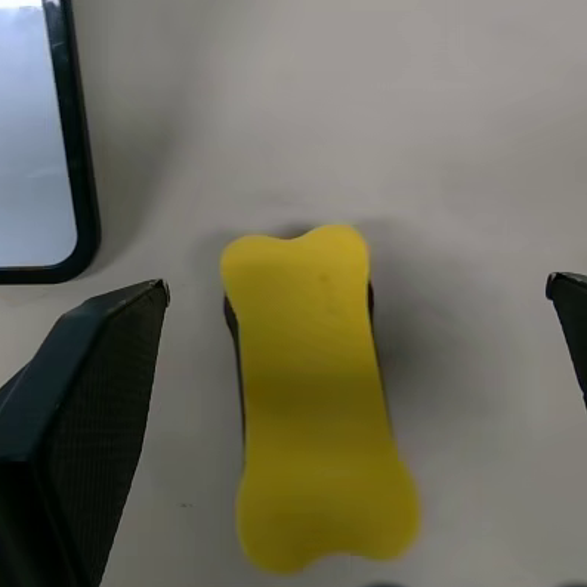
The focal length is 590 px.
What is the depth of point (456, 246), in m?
0.146
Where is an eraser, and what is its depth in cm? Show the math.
Pixel: (314, 389)
Opposite edges: (291, 239), (333, 555)
Apparent span = sqrt((333 - 291)**2 + (555 - 239)**2) = 319 px
Physical span ~ 6.5 cm
Distance = focal length * physical span / apparent span = 590 * 6.5 / 319 = 12.0 cm
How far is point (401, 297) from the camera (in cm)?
14.3
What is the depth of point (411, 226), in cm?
14.9
